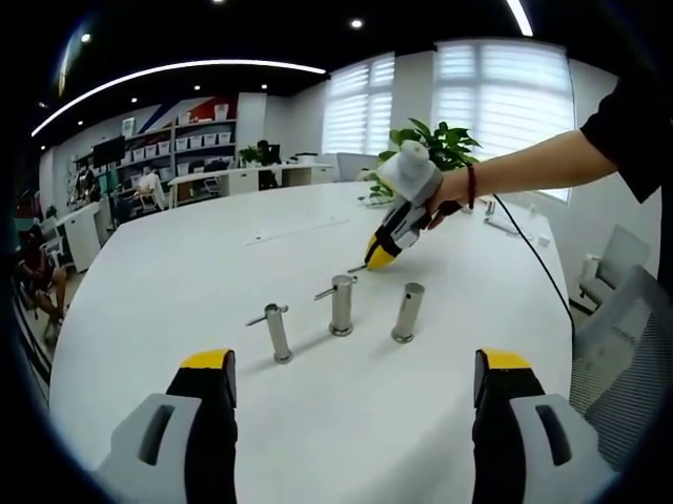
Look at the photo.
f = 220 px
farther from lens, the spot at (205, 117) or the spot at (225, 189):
spot at (205, 117)
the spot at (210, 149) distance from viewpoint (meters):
3.9
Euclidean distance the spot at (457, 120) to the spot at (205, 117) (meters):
5.1
